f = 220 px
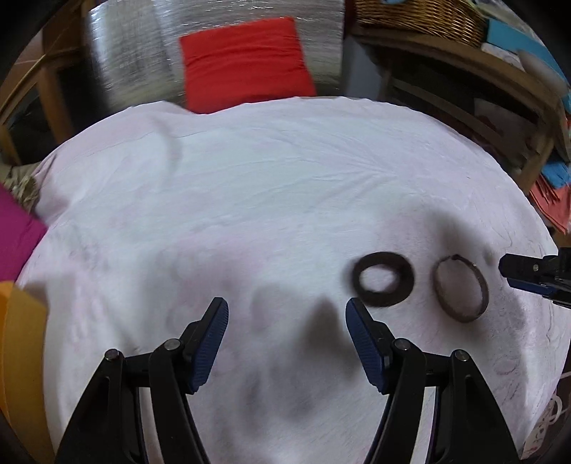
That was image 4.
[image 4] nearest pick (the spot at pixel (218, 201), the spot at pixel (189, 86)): the spot at pixel (218, 201)
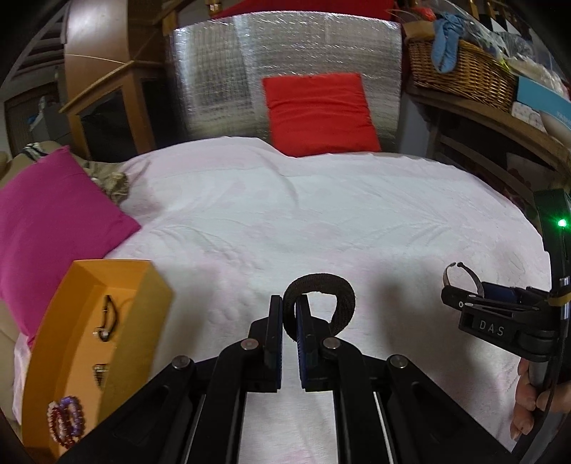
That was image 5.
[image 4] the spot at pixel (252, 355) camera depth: 12.5 cm
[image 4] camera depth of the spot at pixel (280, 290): 14.9 cm
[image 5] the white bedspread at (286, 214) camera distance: 36.2 cm
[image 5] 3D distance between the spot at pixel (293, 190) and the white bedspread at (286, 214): 8.8 cm
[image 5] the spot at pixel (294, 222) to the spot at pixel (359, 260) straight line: 12.2 cm
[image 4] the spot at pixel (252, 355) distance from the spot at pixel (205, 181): 19.2 cm
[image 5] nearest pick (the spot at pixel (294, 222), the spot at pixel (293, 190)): the spot at pixel (294, 222)
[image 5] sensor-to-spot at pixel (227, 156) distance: 49.5 cm
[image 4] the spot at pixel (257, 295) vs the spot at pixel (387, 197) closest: the spot at pixel (257, 295)
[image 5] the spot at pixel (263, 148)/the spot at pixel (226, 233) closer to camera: the spot at pixel (226, 233)
